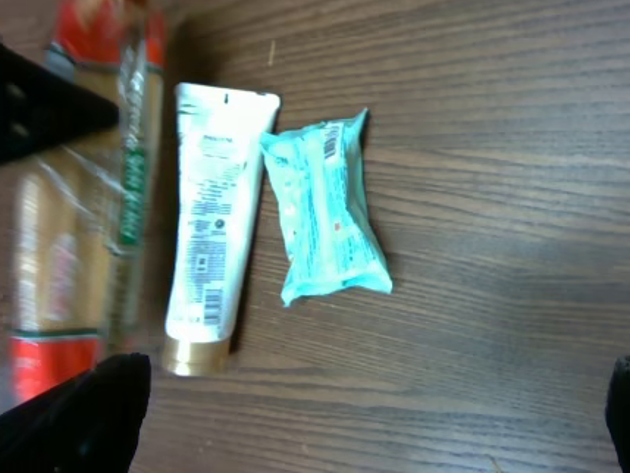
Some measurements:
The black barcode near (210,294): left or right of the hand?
For the black barcode near (210,294), it's left.
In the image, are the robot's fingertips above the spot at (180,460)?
Yes.
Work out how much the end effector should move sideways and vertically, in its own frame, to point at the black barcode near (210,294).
Move the gripper 117 millimeters to the left and 125 millimeters down.
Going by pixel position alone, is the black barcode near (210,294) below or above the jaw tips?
The black barcode near (210,294) appears above the jaw tips in the photo.
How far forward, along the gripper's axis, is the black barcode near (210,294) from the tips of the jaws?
Roughly 207 millimeters ahead of the tips.
